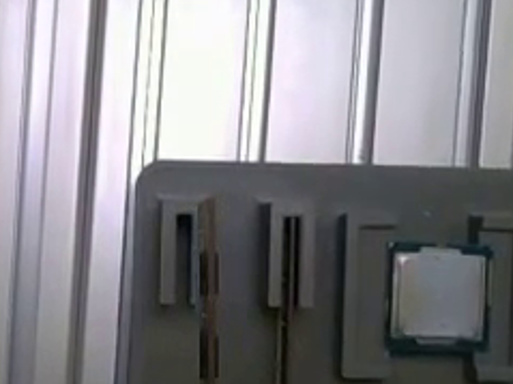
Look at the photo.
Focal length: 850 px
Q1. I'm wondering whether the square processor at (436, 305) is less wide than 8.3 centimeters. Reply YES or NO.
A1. YES

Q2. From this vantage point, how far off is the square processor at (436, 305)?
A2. 28.8 centimeters

